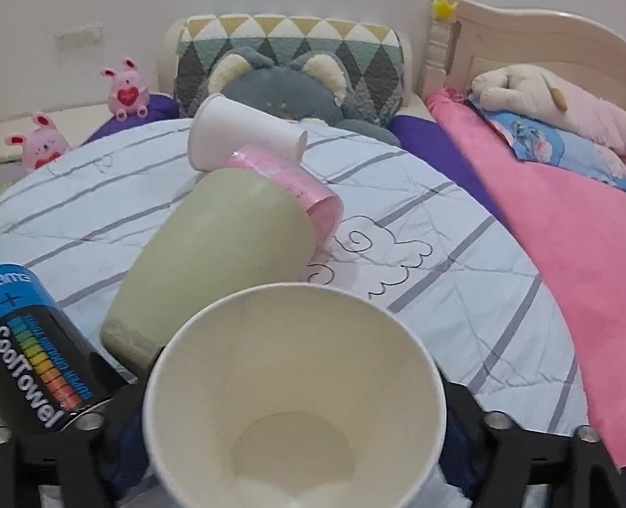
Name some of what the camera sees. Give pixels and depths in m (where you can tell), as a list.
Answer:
- white paper cup (293, 417): 0.125 m
- green cup (214, 260): 0.136 m
- pink cup (293, 182)
- black CoolTowel can (24, 350): 0.093 m

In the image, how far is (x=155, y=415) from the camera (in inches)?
2.69

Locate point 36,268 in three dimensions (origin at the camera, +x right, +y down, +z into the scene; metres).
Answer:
(-0.202, 0.010, 0.193)

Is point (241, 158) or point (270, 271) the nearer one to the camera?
point (270, 271)

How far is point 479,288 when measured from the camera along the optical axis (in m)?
0.22

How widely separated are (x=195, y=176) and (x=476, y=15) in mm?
1073

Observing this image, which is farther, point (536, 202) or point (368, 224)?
point (536, 202)

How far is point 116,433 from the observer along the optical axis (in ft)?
0.21

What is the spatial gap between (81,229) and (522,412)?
328mm

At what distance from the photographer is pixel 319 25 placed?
33.49 inches

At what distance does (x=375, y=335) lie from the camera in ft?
0.32

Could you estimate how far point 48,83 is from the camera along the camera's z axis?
0.98 metres

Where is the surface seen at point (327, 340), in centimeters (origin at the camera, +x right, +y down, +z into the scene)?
(0.5, 2.7, 10.7)

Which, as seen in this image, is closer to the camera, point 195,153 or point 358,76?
point 195,153

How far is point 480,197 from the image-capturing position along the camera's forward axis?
595mm

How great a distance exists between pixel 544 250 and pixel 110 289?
62.3 cm

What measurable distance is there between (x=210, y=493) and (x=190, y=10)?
4.023 feet

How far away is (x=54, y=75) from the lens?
0.97 metres
